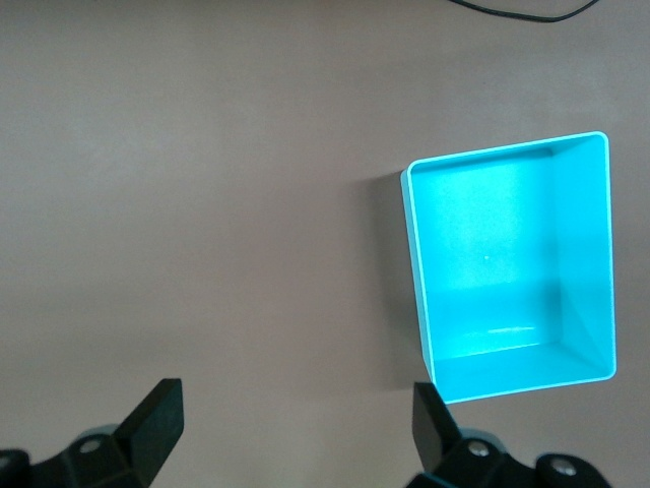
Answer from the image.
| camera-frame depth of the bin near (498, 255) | 0.591 m. |
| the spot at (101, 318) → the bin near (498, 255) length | 0.615 m. |
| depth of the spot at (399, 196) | 0.575 m. |
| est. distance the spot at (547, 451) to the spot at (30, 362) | 0.849 m. |
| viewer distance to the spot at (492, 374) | 0.561 m. |
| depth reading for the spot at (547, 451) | 0.647 m. |
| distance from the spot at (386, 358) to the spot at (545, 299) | 0.263 m. |
